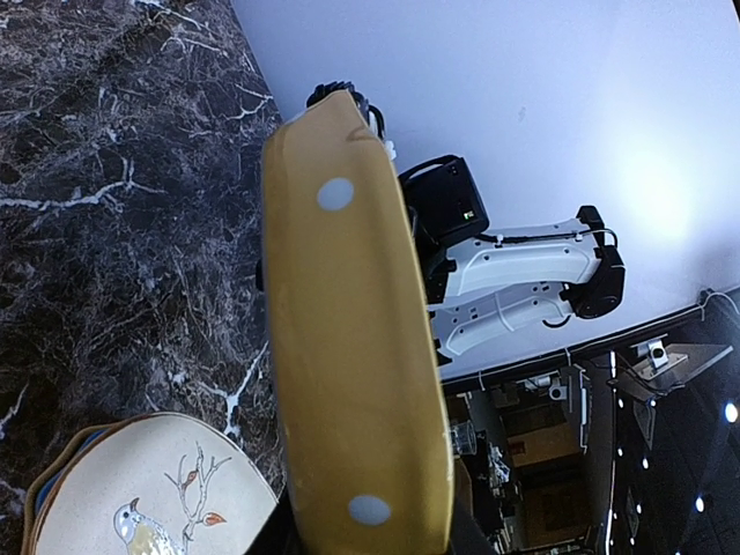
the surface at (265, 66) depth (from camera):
26.4 inches.
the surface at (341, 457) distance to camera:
2.3 inches.
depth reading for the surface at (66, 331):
8.3 inches.
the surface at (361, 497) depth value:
2.3 inches.
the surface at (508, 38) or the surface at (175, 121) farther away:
The surface at (508, 38).
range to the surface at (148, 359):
10.7 inches.
